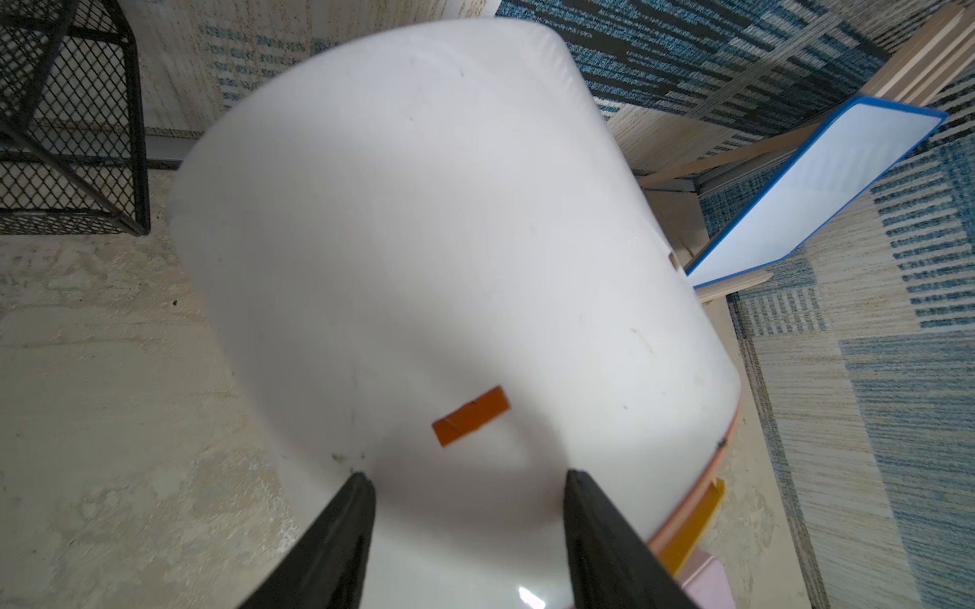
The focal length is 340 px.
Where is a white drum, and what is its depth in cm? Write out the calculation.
Location: (421, 238)
Edge pixels: (311, 58), (563, 534)
Size in the image = sqrt((563 - 311)**2 + (534 - 58)**2) = 539 px
Real size ~ 14.7 cm
Distance from the camera = focal length * real size / size in the image = 340 * 14.7 / 539 = 9.3 cm
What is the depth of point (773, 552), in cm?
51.0
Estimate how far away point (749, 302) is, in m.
0.622
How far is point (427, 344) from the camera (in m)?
0.096
